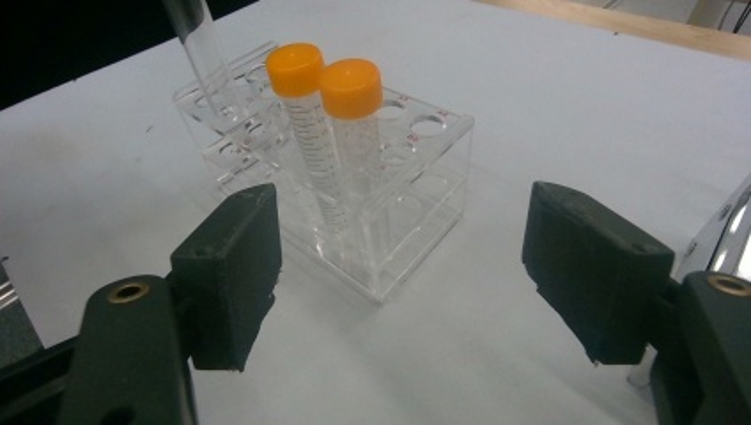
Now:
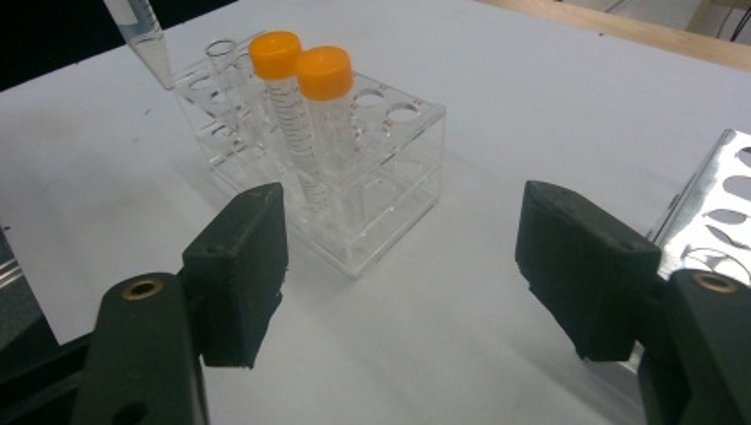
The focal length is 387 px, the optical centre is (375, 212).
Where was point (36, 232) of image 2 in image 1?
[36, 261]
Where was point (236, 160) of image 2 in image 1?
[245, 178]
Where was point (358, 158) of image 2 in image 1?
[384, 177]
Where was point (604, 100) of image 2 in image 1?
[627, 101]
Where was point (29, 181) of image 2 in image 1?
[28, 206]
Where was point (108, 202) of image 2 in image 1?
[112, 226]
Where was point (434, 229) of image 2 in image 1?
[460, 246]
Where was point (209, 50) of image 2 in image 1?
[218, 65]
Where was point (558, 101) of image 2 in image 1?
[579, 105]
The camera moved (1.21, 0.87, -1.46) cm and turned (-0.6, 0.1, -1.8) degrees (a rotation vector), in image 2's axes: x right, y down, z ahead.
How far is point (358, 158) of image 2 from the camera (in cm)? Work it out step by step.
Same point in image 1: (384, 177)
Lens distortion: small
Corrected for the turn = (384, 177) rotated by (0.6, -0.1, 1.8) degrees = (384, 173)
Parallax in x = 384 - 358 = 26 px
Pixels from centre = 384 - 375 = 9 px
Depth = (focal length · move right - pixels from centre · move ahead) / parallax = (387 · 1.21 - 9 · (-1.46)) / 26 = (468.27 - (-13.14)) / 26 = 481.41 / 26 = 18.5 cm
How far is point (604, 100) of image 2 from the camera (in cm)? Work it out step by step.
Same point in image 1: (627, 101)
Lens distortion: small
Corrected for the turn = (627, 101) rotated by (0.6, -0.1, 1.8) degrees = (630, 105)
Parallax in x = 630 - 604 = 26 px
Pixels from centre = 630 - 375 = 255 px
Depth = (focal length · move right - pixels from centre · move ahead) / parallax = (387 · 1.21 - 255 · (-1.46)) / 26 = (468.27 - (-372.3)) / 26 = 840.57 / 26 = 32.3 cm
